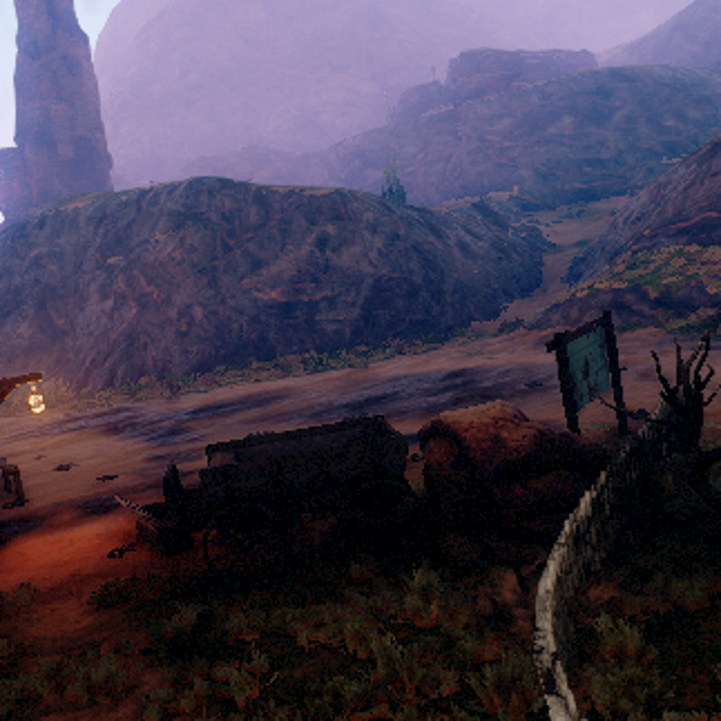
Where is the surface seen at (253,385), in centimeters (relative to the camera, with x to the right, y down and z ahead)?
(-491, 103, 3140)

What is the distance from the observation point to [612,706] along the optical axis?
6.12 m

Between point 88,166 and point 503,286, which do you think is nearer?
point 503,286

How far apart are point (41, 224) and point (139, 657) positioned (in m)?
52.4

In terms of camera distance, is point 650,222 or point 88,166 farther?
point 88,166

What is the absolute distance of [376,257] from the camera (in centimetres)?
4095

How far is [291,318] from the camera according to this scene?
38.9 metres

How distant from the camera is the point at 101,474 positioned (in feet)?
56.8

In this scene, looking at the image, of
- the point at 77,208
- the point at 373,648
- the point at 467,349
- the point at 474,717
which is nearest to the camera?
the point at 474,717

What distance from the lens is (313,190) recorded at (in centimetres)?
4541

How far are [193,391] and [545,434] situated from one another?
2509cm

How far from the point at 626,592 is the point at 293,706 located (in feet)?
12.2

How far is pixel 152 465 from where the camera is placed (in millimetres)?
17612

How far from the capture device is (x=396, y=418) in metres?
19.2

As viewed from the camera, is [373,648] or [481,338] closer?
[373,648]

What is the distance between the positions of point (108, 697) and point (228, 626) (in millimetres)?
1609

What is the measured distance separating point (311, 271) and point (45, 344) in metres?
18.4

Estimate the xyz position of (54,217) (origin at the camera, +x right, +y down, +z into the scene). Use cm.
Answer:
(-2430, -1140, 5305)

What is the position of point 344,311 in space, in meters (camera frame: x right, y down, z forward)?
(-1.08, -2.73, 38.80)

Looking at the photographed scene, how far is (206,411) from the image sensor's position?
25481 mm

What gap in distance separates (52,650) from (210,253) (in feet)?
120

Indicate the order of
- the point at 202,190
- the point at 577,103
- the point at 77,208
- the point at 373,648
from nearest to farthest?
the point at 373,648 → the point at 202,190 → the point at 77,208 → the point at 577,103

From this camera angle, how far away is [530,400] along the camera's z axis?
19.1 meters
